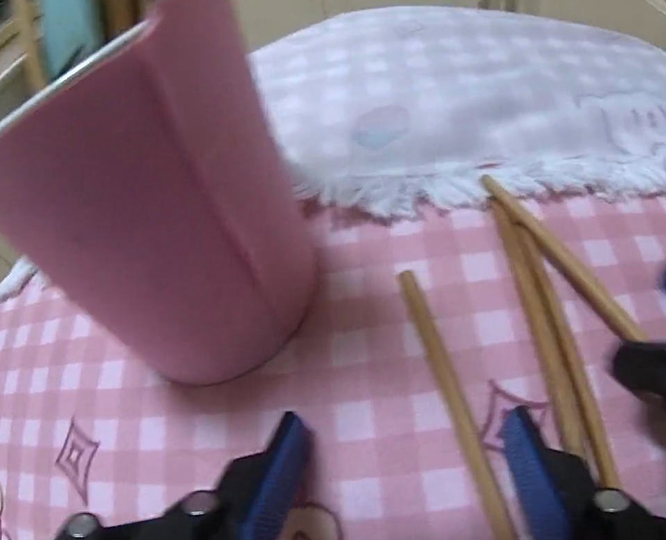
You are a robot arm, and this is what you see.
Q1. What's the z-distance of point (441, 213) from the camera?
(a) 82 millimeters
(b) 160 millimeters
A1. b

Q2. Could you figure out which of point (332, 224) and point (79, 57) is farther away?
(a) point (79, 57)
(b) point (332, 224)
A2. b

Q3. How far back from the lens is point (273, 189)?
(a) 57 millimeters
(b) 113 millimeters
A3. b

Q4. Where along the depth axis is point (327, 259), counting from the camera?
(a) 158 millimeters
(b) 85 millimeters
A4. a

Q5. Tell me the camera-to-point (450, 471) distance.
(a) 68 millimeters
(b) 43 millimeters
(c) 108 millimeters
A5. c

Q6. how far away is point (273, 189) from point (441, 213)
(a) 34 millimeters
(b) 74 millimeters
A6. b

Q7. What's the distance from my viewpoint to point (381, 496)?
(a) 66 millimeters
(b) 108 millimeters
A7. b

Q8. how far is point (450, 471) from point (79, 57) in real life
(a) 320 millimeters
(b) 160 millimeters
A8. b

